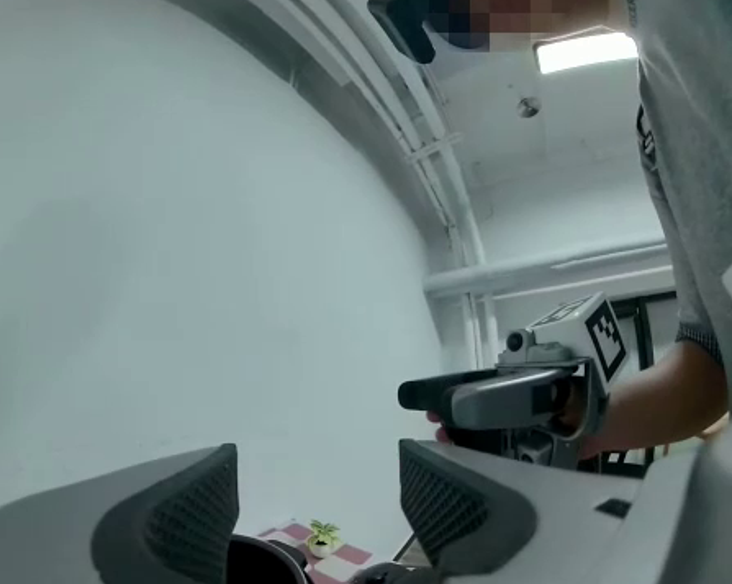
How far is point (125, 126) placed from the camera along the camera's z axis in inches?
14.94

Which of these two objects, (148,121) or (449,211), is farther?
(449,211)

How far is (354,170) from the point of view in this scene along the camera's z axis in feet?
4.759

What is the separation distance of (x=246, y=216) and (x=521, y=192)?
8.436 feet

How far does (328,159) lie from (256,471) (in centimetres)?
136.1

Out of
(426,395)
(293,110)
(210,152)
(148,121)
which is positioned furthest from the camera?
(293,110)

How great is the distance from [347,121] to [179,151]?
4.521 ft

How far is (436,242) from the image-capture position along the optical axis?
2.554 meters

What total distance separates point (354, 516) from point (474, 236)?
2078 mm

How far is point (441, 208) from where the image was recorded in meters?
2.229

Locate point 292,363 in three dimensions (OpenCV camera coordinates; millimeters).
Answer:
(-223, 221, 711)

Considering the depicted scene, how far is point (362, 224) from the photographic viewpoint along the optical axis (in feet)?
4.479

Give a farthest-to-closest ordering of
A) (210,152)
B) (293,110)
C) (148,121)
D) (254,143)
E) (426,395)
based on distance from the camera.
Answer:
(293,110), (254,143), (210,152), (148,121), (426,395)

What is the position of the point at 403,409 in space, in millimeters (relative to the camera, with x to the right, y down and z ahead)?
(247, 702, 1401)

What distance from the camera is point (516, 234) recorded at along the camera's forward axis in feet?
7.135

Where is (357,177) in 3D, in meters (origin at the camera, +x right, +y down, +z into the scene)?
(-0.033, -0.698, 1.466)

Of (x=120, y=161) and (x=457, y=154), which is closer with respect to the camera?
(x=120, y=161)

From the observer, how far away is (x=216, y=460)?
0.200ft

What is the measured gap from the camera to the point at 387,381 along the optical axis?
1.237 metres

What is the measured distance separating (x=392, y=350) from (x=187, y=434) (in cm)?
111.0

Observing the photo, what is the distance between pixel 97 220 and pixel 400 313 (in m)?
1.489

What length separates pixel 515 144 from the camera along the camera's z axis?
7.253 feet
